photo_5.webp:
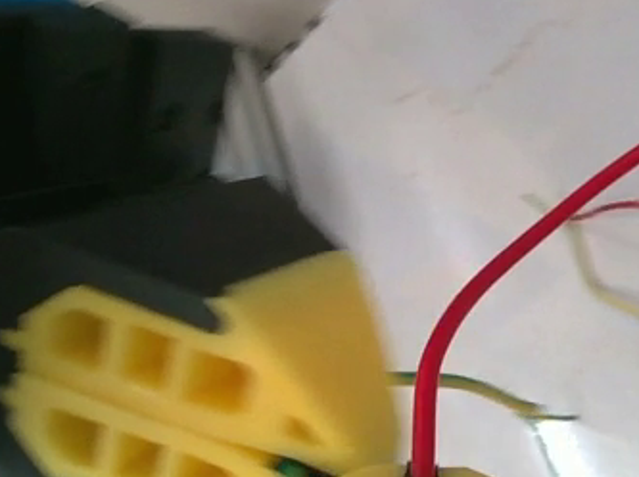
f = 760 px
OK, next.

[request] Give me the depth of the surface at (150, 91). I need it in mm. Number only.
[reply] 156
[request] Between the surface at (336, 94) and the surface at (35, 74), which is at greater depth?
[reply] surface at (336, 94)
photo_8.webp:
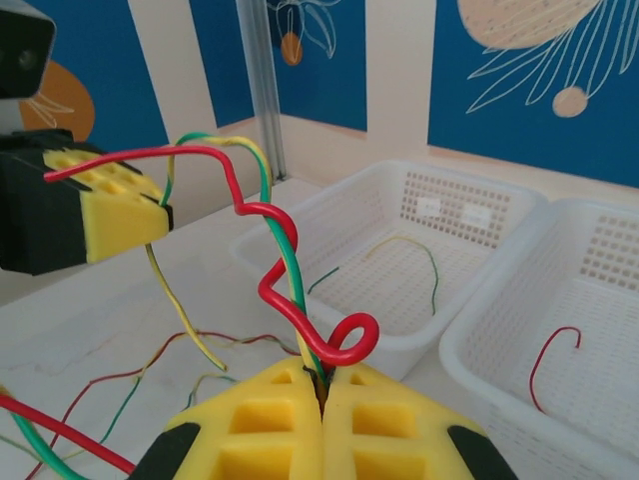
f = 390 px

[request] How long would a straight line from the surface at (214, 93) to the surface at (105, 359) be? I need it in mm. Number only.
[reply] 540
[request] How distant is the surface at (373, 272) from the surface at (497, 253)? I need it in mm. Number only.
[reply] 186
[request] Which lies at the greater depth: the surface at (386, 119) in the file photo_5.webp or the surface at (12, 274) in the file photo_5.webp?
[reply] surface at (386, 119) in the file photo_5.webp
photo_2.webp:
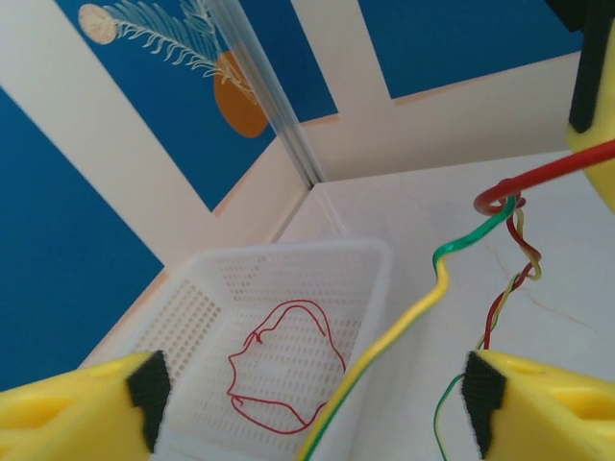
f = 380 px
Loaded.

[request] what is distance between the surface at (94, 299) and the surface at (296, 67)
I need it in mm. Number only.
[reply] 525
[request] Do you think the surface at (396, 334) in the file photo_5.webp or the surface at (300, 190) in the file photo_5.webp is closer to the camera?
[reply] surface at (396, 334) in the file photo_5.webp
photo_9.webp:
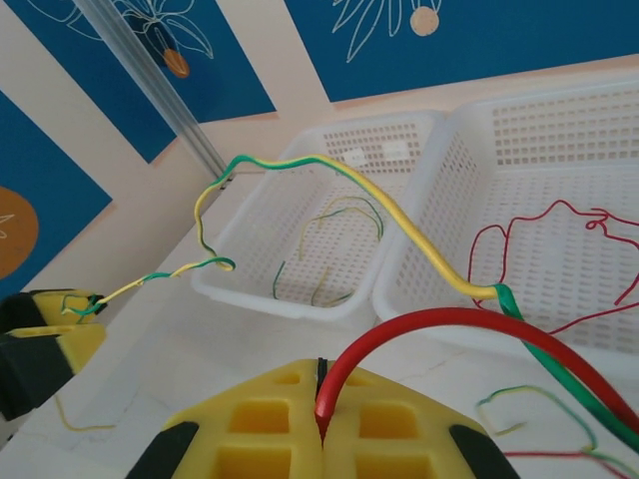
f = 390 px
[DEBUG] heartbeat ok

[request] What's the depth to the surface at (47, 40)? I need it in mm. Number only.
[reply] 677
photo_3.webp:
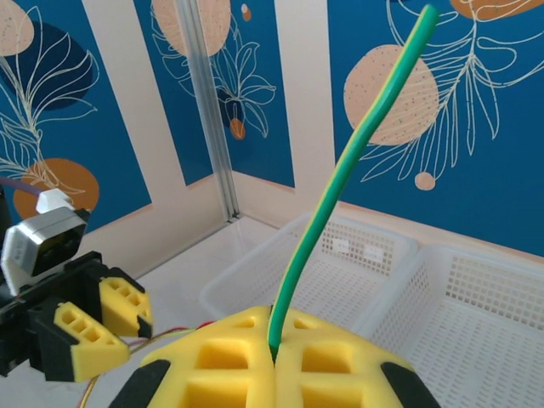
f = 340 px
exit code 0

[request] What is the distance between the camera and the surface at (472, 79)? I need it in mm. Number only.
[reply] 471
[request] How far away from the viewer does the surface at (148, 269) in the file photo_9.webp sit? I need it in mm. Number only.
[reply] 855
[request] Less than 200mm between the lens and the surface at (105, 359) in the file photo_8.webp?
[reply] nope
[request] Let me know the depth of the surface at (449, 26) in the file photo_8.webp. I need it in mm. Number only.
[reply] 526
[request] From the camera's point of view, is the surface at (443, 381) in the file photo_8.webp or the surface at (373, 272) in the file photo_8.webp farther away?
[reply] surface at (373, 272) in the file photo_8.webp
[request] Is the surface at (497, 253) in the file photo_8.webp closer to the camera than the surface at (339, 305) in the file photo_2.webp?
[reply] yep
